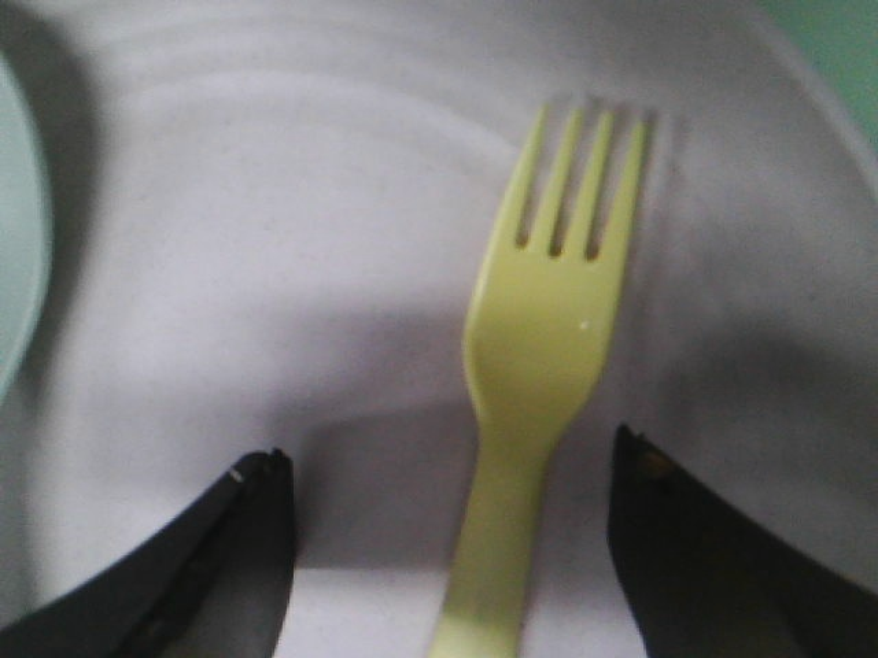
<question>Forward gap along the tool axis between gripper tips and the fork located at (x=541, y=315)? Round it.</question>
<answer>0.01m</answer>
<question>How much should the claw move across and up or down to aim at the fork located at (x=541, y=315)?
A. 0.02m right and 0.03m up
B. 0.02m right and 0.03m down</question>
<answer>A.</answer>
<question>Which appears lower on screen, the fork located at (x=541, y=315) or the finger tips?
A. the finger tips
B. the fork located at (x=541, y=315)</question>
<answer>A.</answer>
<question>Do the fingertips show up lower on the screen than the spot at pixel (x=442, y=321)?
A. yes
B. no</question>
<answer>A.</answer>
